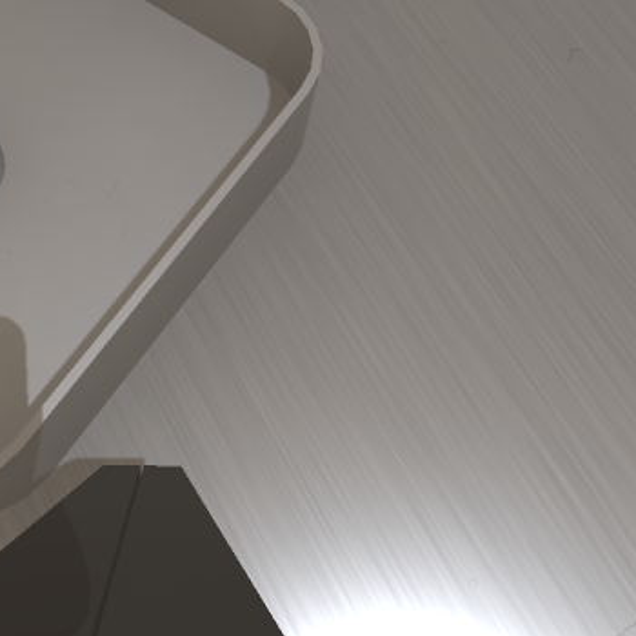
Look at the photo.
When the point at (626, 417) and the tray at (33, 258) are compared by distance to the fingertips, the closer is the tray.
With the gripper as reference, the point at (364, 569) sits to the right.
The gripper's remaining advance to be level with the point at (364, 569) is 1.4 cm.
